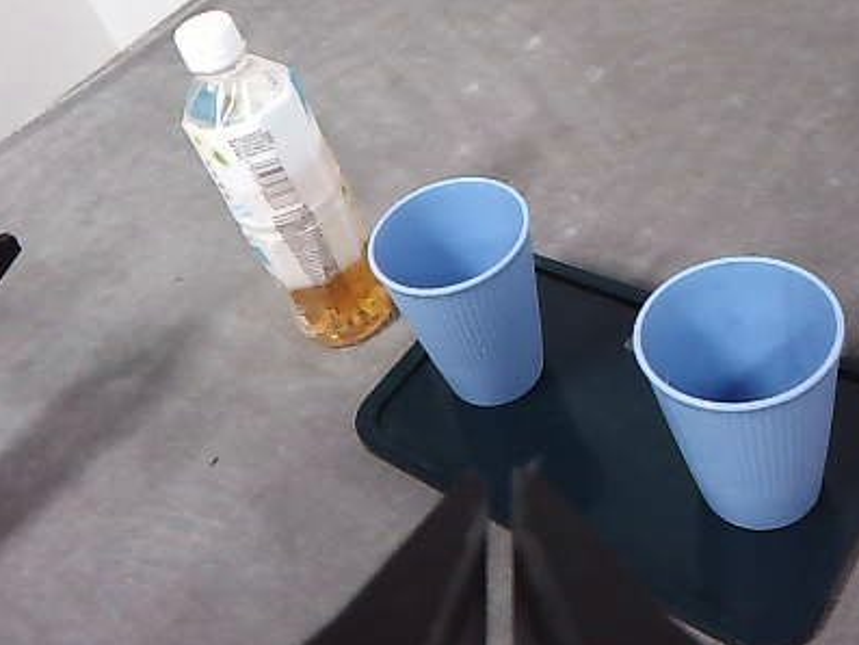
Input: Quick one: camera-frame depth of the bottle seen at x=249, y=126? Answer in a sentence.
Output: The distance between the lens and the bottle seen at x=249, y=126 is 48.3 centimetres.
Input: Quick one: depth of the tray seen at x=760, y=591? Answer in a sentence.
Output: The distance between the lens and the tray seen at x=760, y=591 is 42.5 centimetres.
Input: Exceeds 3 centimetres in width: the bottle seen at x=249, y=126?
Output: Yep
